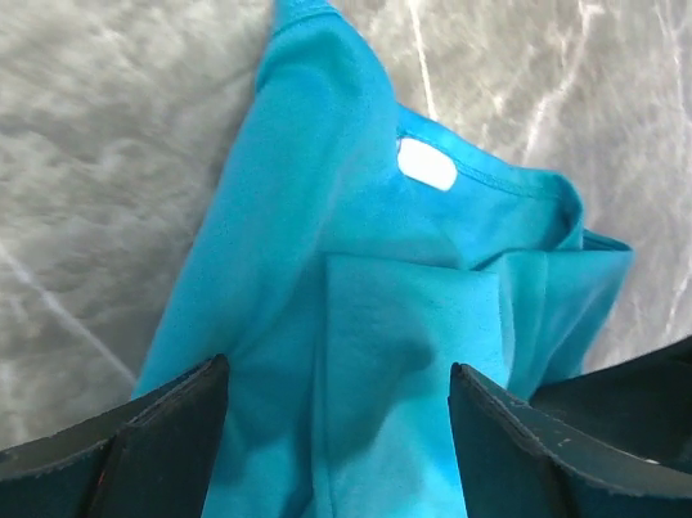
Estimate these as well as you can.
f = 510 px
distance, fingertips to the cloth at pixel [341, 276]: 3.0cm
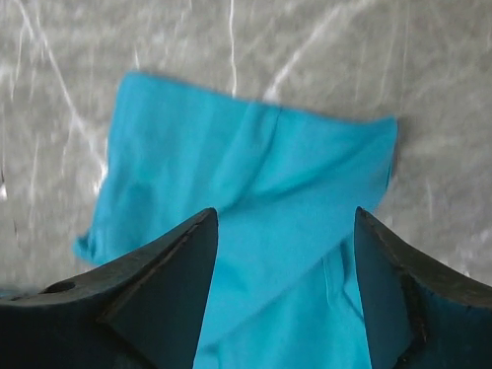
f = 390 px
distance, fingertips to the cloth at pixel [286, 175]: 12.2cm
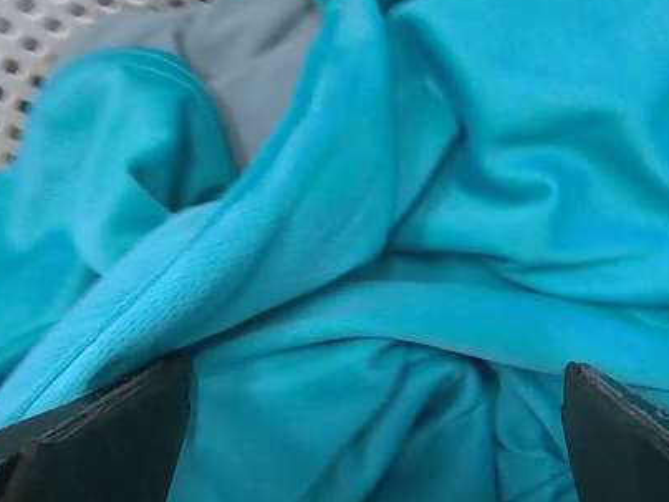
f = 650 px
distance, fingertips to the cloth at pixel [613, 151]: 8.0cm
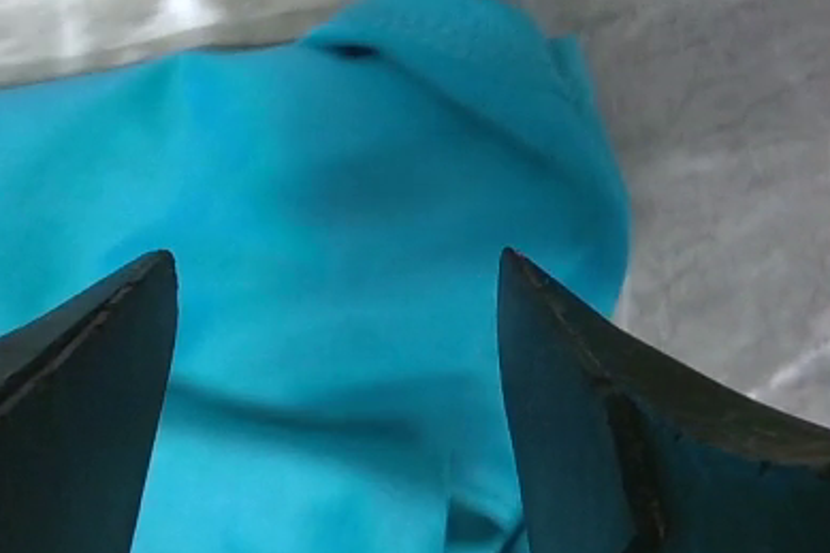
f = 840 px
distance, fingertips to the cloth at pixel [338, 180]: 3.9cm
